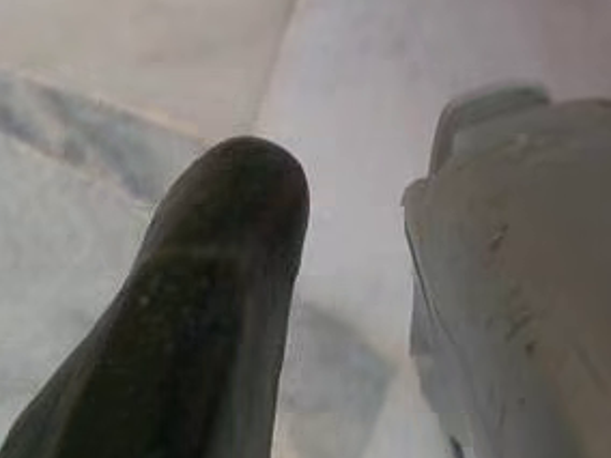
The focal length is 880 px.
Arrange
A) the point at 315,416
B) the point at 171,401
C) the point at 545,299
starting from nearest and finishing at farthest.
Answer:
the point at 171,401 → the point at 545,299 → the point at 315,416

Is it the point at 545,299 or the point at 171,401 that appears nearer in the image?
the point at 171,401

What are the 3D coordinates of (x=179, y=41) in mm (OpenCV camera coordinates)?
(-79, -119, 564)

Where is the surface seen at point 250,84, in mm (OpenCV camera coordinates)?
(-34, -91, 559)

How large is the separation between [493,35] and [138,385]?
0.521 metres

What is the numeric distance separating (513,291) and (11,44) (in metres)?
0.515

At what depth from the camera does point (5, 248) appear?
56.8cm

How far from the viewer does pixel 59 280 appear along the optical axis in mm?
565

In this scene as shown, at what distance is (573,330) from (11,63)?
52.7 centimetres

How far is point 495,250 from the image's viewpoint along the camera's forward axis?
136mm

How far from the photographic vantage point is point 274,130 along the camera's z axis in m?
0.556

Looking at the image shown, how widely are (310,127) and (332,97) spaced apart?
0.077 feet

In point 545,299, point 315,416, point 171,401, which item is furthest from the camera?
point 315,416

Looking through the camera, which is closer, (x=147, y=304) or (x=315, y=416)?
(x=147, y=304)

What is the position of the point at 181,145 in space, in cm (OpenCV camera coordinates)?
(-7.6, -5.3, 56.1)

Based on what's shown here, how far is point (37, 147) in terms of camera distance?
56.9cm

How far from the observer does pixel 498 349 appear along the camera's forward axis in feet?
0.383

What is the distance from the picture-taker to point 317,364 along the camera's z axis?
54.6 centimetres

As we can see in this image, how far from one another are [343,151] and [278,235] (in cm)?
46.7

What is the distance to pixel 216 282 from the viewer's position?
71mm

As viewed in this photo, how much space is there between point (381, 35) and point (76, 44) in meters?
0.193

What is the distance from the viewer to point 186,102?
1.843 feet
